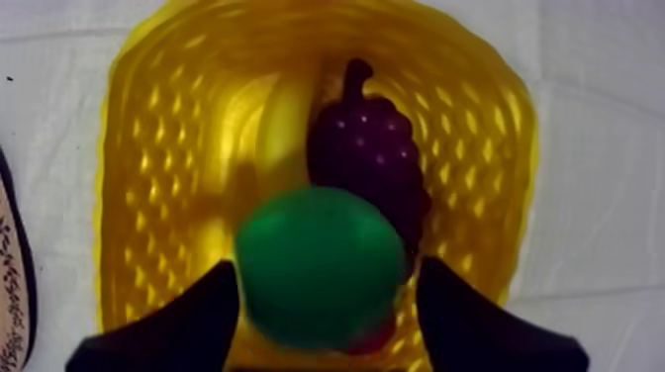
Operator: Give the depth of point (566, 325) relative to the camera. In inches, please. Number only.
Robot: 11.2
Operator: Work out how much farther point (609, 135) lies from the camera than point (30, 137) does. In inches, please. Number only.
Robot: 2.0
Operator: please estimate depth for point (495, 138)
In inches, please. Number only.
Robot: 6.9
